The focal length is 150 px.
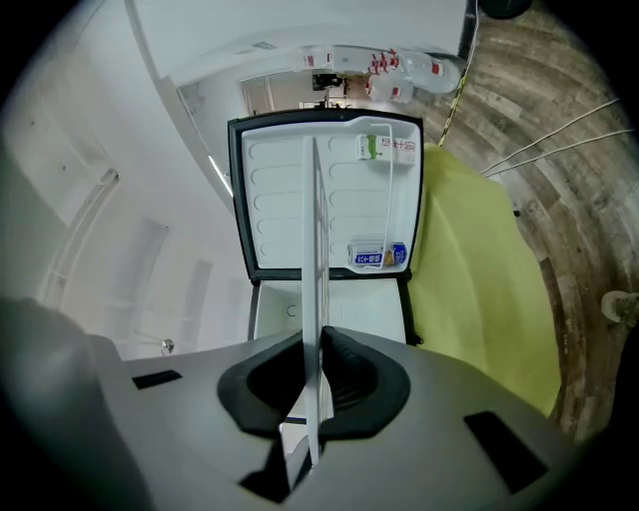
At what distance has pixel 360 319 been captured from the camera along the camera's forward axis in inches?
22.09

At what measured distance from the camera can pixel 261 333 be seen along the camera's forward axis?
1.293 ft

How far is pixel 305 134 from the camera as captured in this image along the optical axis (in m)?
0.268

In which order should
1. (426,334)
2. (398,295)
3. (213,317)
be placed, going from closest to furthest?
(426,334), (398,295), (213,317)

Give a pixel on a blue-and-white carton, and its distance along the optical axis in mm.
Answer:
(371,255), 318 mm

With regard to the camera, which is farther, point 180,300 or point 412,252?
point 180,300

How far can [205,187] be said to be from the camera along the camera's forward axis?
4.686ft

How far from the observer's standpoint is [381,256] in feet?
1.051

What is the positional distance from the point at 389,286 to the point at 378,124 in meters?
0.427

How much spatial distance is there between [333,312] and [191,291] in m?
3.152

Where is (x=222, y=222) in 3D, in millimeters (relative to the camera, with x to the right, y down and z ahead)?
(-1399, -461, 1962)

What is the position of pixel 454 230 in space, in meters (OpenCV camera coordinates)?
(0.291, -0.050, 0.253)

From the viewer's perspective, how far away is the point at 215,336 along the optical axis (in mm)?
2299

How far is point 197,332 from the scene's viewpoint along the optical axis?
2221mm

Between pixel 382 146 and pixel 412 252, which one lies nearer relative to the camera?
pixel 382 146

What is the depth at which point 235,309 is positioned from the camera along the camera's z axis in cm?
252.0

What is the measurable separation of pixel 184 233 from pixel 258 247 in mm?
2806

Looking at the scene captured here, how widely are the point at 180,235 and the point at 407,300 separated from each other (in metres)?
3.285
